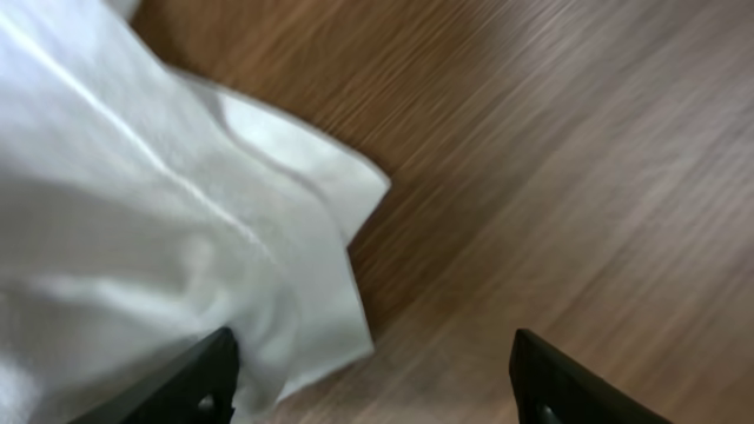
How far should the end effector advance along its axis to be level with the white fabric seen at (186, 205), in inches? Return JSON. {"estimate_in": 1.2}
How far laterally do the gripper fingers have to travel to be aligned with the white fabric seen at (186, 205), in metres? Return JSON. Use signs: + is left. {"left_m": 0.055}
